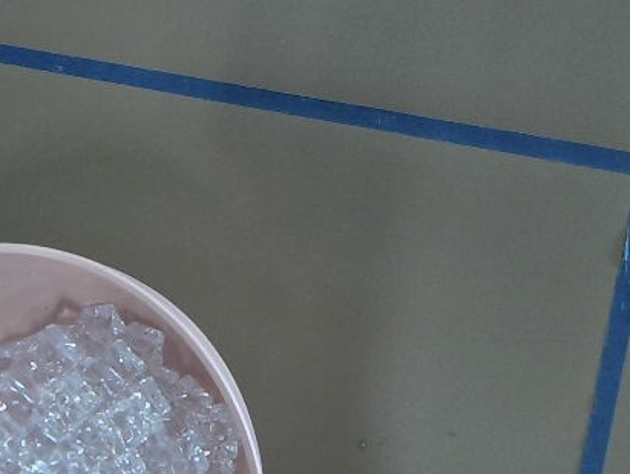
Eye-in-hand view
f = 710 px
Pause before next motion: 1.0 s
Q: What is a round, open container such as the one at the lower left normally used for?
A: Holding loose items
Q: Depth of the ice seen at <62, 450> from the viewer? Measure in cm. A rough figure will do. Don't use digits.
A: thirty centimetres
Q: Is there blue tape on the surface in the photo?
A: Yes, there is.
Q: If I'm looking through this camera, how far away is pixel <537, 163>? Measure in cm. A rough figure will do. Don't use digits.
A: thirty-four centimetres
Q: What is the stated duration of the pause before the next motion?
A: The stated pause before the next motion is 1.0 s.
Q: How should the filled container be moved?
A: Keep it upright and lift steadily.
